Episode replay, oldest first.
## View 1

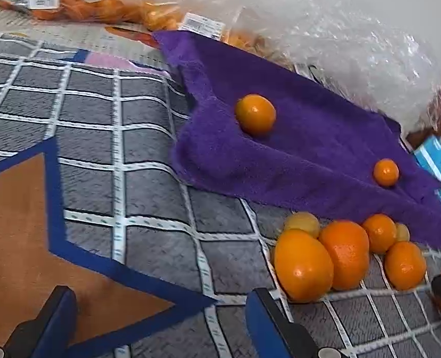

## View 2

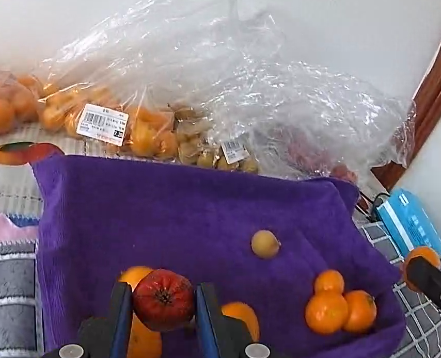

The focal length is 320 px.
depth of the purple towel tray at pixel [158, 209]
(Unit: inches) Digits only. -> 11.5
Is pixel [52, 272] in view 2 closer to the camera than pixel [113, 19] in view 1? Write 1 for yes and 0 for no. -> 1
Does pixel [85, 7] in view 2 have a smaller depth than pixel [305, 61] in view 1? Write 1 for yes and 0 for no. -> 1
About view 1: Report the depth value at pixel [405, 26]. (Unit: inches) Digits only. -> 21.2
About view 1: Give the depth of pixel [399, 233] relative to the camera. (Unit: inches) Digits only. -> 9.6
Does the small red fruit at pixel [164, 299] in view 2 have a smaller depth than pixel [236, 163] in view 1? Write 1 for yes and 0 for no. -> 1
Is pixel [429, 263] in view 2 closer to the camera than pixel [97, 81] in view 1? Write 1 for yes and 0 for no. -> 1
